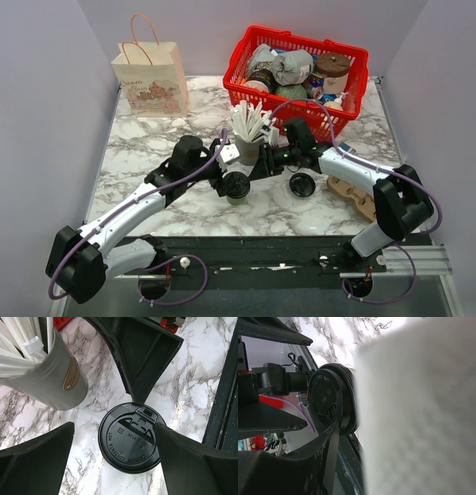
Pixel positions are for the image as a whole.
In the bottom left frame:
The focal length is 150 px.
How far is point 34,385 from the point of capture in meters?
0.190

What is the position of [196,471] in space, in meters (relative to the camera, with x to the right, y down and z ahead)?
(0.037, 0.031, 0.069)

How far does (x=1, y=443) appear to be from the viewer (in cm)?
30.2

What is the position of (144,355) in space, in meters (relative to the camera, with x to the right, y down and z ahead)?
(0.025, -0.053, 0.145)

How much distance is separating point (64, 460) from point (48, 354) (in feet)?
0.397

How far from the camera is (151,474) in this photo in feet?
0.902

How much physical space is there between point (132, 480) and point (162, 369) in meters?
0.217

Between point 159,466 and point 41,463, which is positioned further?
point 159,466

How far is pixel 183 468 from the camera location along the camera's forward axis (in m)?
0.083

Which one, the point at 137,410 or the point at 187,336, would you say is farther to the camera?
the point at 187,336

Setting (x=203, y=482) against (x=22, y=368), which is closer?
(x=203, y=482)

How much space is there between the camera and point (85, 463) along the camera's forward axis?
0.935ft

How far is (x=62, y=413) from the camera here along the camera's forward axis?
12.26 inches

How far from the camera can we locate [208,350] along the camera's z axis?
331 millimetres

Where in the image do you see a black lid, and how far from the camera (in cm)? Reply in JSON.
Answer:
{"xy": [130, 439], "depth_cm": 17.3}

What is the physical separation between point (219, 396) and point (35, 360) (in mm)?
342

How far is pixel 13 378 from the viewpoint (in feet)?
0.537

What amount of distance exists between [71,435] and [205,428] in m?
0.264
